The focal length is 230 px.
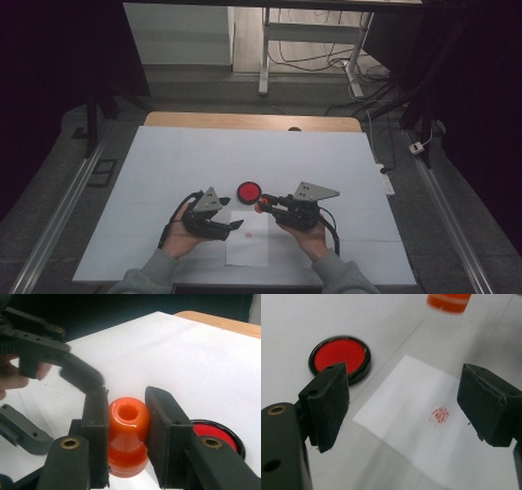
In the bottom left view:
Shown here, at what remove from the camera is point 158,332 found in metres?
0.49

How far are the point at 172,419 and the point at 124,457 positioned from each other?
29 millimetres

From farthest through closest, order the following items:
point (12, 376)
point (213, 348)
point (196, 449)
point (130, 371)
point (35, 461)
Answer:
point (213, 348) > point (130, 371) > point (35, 461) > point (12, 376) > point (196, 449)

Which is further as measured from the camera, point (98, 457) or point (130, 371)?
point (130, 371)

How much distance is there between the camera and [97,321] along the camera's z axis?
2.281 ft

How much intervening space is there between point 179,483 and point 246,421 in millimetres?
205

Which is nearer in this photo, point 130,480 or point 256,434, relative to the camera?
point 130,480

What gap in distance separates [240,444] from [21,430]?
0.598ft

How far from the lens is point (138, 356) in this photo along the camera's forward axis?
1.359 ft

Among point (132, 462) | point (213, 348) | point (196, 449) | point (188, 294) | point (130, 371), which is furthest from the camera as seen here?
point (188, 294)

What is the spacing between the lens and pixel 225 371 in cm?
34.3

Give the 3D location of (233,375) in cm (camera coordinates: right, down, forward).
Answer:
(14.0, -2.3, 33.2)

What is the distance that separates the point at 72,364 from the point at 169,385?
178 millimetres

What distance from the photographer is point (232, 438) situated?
0.731ft

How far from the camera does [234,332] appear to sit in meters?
0.45

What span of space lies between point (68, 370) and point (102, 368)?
0.680ft

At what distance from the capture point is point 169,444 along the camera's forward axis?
0.250 ft

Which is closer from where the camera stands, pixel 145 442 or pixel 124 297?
pixel 145 442

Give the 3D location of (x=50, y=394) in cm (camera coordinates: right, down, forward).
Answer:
(-12.1, 0.4, 33.8)

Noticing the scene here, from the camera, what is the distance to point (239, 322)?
21.45 inches

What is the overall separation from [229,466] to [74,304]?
646mm

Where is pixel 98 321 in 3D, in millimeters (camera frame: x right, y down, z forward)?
(-98, -215, 697)

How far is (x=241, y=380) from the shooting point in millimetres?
321
